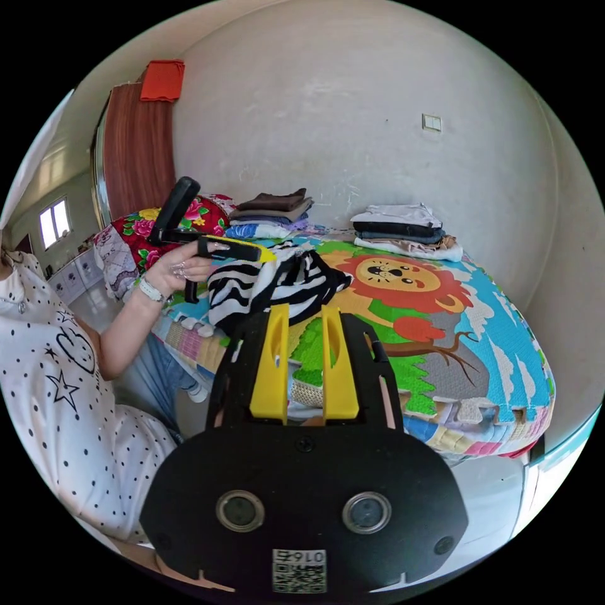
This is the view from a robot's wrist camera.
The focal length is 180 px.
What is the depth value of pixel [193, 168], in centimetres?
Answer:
136.1 cm.
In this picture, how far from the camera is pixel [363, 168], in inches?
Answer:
38.5 in.
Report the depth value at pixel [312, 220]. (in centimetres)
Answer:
135.0 cm.
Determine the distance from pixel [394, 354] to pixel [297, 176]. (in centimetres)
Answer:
143.1 cm.
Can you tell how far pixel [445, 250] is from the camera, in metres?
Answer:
0.686 m.
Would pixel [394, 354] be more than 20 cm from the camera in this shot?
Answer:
Yes.
